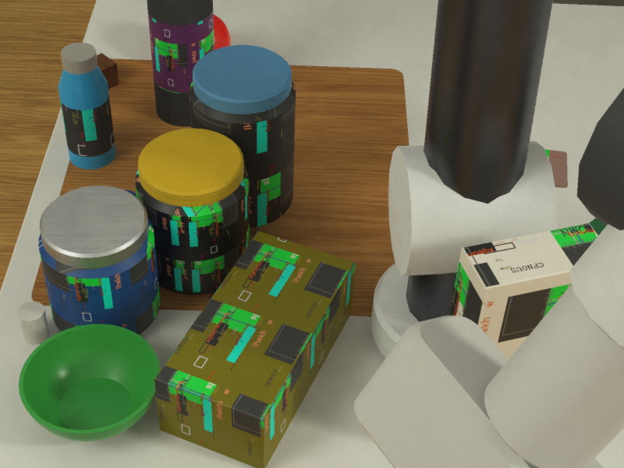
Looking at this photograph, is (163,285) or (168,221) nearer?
(168,221)

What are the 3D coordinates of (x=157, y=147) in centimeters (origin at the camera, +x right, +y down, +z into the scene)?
(-12.2, -6.8, 83.6)

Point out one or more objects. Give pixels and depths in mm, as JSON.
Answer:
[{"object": "jar", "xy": [194, 207], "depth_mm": 809}]

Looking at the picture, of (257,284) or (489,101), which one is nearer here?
(489,101)

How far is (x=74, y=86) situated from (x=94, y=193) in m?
0.16

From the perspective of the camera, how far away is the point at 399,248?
766mm

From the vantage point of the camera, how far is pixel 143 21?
3.852 feet

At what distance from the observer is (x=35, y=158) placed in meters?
2.01

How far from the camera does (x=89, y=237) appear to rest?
30.59 inches

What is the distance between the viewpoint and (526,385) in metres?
0.47

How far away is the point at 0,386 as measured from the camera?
0.80m

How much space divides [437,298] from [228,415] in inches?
7.01

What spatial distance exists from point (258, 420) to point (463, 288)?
0.17m

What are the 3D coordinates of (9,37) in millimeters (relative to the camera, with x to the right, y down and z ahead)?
(-654, -426, 2301)

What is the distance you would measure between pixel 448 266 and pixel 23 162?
4.648 ft

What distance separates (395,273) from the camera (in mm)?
852

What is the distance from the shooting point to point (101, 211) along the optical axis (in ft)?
2.62

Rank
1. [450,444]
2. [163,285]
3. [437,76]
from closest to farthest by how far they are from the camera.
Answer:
1. [450,444]
2. [437,76]
3. [163,285]
